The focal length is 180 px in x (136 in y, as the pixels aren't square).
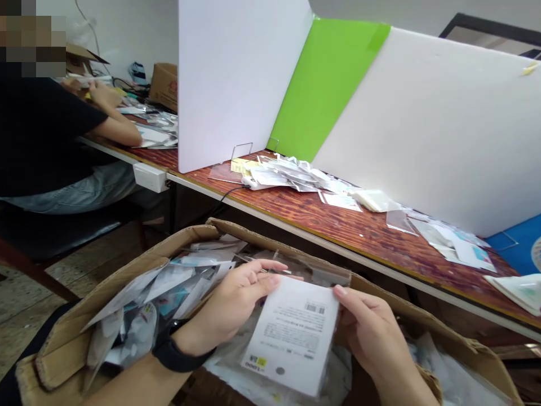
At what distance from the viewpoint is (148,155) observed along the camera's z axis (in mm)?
526

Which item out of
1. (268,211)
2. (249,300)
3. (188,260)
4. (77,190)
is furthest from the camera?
(77,190)

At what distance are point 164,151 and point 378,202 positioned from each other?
32.04 inches

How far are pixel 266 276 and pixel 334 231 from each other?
11.86 inches

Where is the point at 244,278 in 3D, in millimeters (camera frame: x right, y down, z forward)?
(-31, 122, 215)

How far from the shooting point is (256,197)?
51.0cm

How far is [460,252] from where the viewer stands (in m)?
0.56

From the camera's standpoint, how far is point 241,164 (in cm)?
67.2

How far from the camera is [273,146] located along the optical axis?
94.0 centimetres

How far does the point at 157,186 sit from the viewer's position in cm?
51.7

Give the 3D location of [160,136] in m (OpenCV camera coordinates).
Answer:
(-0.384, -0.306, 0.610)

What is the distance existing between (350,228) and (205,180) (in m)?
0.46

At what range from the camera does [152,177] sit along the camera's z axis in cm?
49.5

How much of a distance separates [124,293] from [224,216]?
3.028 ft

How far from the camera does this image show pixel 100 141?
20.88 inches

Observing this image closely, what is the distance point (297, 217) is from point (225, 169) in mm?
333

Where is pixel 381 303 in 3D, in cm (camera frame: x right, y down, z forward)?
(13.2, 15.8, 21.0)

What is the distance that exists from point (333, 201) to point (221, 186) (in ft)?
1.32

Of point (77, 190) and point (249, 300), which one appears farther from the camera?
point (77, 190)

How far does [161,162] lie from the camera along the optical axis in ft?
1.70

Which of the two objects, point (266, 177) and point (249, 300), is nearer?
point (249, 300)

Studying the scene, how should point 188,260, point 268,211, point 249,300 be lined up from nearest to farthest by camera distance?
1. point 249,300
2. point 188,260
3. point 268,211

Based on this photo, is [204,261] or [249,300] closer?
[249,300]
